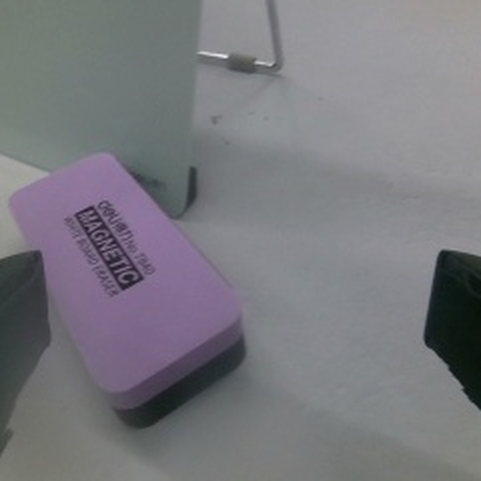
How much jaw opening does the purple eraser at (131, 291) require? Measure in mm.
49 mm

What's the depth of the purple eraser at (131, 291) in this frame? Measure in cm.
14.2 cm

